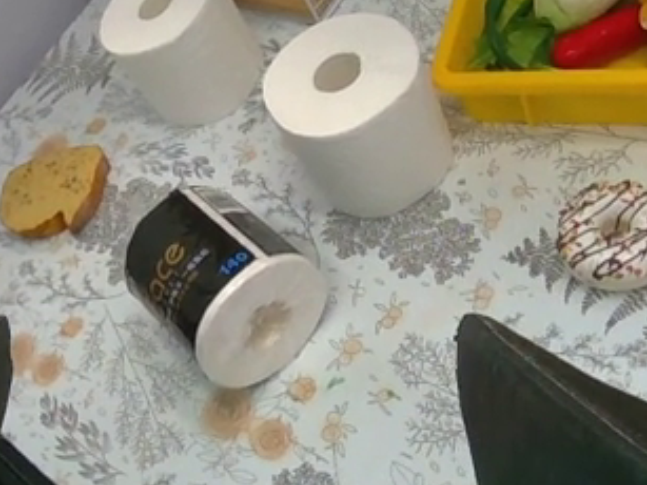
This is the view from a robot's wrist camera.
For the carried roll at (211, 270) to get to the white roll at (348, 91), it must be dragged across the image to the right.
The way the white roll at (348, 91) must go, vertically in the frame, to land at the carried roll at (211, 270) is down.
